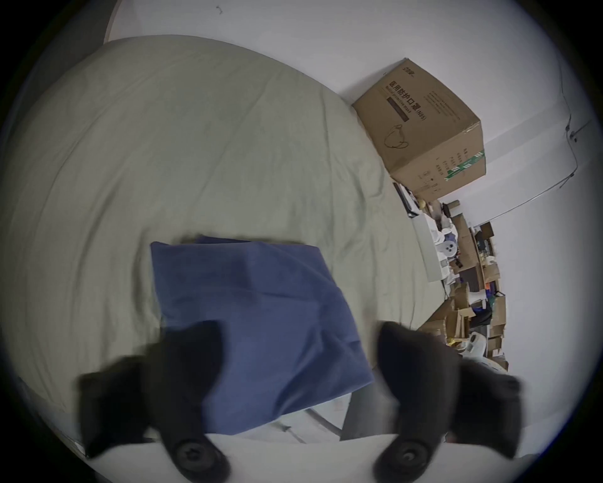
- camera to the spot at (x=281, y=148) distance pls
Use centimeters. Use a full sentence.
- The z-distance from the camera to the spot at (x=281, y=148) is 31.8 centimeters.
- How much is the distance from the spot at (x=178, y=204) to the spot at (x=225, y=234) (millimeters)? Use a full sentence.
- The direct distance between the spot at (x=178, y=204) and the spot at (x=225, y=234) works out to 70 millimeters.
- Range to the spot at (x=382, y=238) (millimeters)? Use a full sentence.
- In this image, the depth of the spot at (x=382, y=238) is roughly 428 millimeters.
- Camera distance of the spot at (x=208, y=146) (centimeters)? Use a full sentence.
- The spot at (x=208, y=146) sits 22.6 centimeters from the camera.
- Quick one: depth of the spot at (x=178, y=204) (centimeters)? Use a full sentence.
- From the viewpoint of this photo, the spot at (x=178, y=204) is 18.0 centimeters away.
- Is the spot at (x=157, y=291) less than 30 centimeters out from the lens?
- yes
